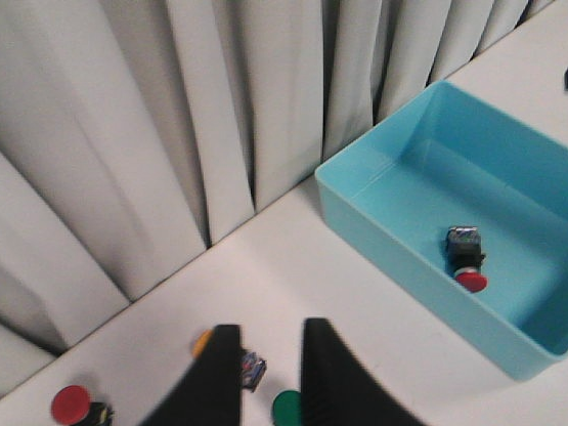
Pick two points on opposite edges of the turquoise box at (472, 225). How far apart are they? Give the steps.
Actual size ≈ 24.5 cm
Endpoints: (414, 296), (546, 136)
Size in the image = √((546 − 414)² + (296 − 136)²) = 207 px
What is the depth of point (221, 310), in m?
0.62
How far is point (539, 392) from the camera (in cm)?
52.7
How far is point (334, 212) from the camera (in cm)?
62.0
